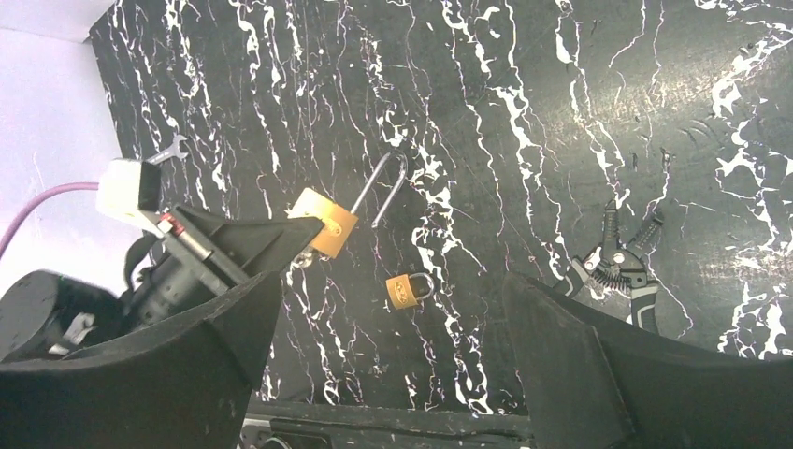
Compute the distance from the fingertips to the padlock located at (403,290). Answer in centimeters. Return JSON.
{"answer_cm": 31.2}
